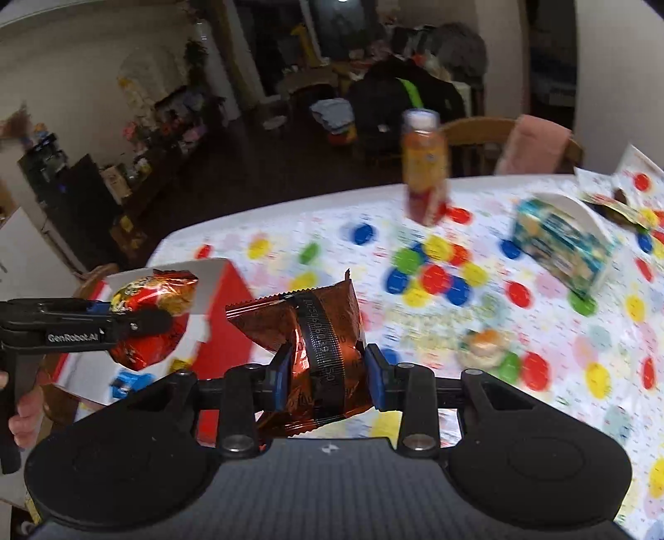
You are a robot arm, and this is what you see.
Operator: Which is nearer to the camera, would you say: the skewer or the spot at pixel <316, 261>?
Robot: not in view
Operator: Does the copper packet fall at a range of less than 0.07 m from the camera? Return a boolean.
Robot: false
